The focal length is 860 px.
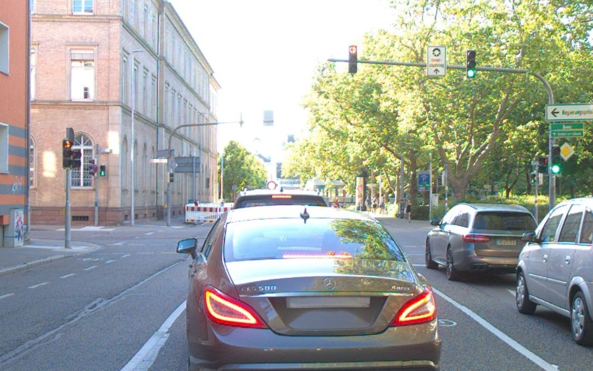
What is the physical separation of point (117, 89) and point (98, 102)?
1.16m

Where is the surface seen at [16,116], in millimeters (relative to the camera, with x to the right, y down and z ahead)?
(-8430, -1992, 26218)

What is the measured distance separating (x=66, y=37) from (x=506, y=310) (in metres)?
36.5

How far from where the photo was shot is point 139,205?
49.8 meters

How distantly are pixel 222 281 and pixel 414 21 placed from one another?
153ft

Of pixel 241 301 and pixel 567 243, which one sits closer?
pixel 241 301

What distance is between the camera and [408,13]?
1981 inches

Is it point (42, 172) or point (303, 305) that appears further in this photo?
point (42, 172)

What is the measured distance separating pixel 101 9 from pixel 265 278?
40983mm

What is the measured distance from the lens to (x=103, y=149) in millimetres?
44064

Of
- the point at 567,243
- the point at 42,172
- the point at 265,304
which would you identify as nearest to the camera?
the point at 265,304

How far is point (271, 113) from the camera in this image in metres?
48.1

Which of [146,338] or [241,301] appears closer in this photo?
[241,301]

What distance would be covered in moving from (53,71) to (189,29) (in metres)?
22.0

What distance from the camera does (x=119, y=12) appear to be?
146 feet

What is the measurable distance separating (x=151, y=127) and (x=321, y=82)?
797 inches

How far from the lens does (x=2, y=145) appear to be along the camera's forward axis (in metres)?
25.6

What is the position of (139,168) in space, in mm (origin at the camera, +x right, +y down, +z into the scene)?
(-9065, -955, 49983)

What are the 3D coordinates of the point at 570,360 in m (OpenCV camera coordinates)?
(2.65, 1.61, 8.31)

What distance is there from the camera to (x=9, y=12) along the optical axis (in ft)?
84.2

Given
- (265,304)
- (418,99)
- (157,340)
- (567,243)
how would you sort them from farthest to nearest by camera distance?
(418,99)
(567,243)
(157,340)
(265,304)

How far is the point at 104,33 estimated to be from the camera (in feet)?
146

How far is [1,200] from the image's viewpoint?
24.9 meters
